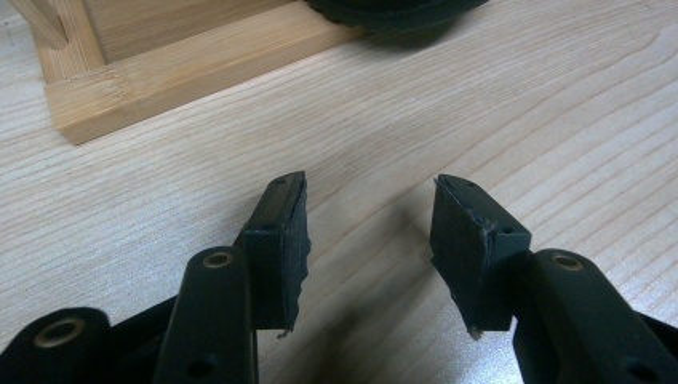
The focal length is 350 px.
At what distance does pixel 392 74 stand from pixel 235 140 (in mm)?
67

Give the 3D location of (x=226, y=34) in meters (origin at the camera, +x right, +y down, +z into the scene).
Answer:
(-0.043, -0.060, 0.130)

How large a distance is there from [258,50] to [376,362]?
0.11 m

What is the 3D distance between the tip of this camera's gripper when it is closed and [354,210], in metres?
0.005

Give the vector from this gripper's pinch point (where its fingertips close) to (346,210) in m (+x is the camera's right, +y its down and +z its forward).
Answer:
(-0.007, -0.002, 0.000)

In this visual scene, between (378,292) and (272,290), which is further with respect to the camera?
(378,292)

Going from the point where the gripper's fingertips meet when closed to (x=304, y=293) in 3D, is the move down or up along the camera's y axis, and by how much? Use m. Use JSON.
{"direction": "down", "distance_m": 0.022}

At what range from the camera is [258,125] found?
0.13 m

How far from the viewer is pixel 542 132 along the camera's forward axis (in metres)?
0.13

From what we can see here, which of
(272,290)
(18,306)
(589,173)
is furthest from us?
(589,173)

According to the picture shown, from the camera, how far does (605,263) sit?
10.9 centimetres

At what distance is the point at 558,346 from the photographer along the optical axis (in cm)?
5.3

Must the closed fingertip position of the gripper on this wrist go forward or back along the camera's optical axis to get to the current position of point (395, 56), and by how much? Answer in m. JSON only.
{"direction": "forward", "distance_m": 0.029}

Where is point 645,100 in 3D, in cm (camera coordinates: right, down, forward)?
(12.2, -3.7, 13.8)

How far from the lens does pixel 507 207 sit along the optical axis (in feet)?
0.38

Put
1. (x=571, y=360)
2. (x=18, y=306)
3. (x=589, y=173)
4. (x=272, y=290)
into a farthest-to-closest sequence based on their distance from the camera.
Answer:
(x=589, y=173) > (x=18, y=306) > (x=272, y=290) > (x=571, y=360)

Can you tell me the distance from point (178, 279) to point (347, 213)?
0.181ft

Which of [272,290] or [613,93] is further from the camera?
[613,93]

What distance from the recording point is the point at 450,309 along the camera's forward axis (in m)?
0.10

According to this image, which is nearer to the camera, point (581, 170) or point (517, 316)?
point (517, 316)

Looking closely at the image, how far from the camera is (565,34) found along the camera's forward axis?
15.2 centimetres

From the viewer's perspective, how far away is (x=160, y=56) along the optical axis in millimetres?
125

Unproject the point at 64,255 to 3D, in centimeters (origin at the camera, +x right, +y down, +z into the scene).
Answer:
(-8.3, 1.9, 10.5)

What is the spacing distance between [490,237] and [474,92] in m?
0.09

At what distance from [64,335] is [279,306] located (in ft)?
0.12

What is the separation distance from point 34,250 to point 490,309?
0.13 metres

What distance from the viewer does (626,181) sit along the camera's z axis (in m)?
0.12
